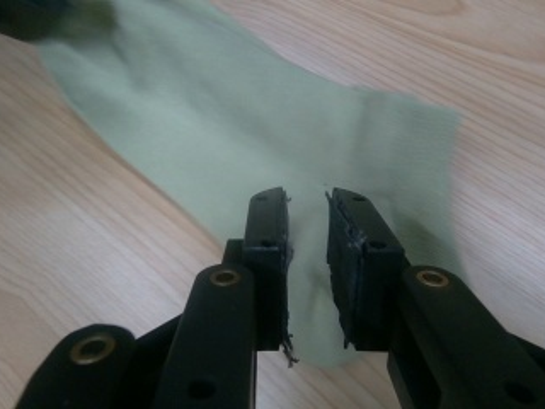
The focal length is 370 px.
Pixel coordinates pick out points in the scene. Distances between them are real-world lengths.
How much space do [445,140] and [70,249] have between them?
162mm

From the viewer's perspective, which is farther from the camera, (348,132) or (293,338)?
(348,132)

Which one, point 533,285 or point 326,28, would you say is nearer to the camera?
point 533,285

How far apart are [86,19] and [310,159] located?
0.124 meters

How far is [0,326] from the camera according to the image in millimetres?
153

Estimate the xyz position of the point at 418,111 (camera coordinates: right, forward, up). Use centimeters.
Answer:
(5.9, 14.9, 3.7)

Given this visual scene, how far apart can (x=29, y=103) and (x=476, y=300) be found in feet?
0.662

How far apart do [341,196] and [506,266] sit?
0.256 ft

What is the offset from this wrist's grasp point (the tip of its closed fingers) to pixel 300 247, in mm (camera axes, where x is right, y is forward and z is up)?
(2, 20, -9)

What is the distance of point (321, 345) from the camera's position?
0.130 meters

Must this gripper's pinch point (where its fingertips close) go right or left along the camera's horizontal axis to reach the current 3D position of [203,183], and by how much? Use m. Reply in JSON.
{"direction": "left", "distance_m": 0.037}

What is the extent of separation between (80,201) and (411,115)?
0.145m

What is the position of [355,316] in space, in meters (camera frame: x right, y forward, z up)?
(0.018, 0.081, -0.024)

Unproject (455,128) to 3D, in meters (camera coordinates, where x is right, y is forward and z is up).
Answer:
(0.074, 0.149, 0.031)

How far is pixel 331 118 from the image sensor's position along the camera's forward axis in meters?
0.153

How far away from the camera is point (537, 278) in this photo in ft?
0.439

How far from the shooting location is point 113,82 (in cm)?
16.9

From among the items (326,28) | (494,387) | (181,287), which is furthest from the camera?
(326,28)

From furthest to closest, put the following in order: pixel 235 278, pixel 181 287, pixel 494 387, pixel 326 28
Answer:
pixel 326 28 > pixel 181 287 > pixel 235 278 > pixel 494 387

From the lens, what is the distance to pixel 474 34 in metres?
0.159

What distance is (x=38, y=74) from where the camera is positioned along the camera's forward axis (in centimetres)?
18.2

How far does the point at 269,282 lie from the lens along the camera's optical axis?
0.255 ft

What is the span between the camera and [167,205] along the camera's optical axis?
15.7 cm

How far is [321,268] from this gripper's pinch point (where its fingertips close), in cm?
2.4

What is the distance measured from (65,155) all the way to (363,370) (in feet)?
0.511

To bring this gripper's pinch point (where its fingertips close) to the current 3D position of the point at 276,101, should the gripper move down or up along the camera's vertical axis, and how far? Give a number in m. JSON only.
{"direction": "up", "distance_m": 0.050}

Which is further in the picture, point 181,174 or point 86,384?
point 181,174
